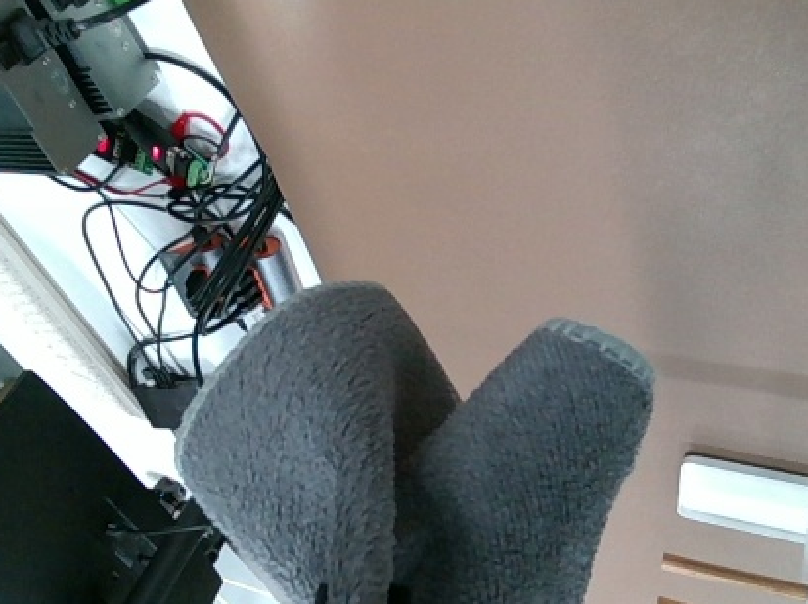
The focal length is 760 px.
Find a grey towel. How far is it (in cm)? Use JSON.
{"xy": [329, 448], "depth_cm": 15.5}
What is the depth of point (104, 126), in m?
0.603
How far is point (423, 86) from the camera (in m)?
0.463
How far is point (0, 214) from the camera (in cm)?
79.6
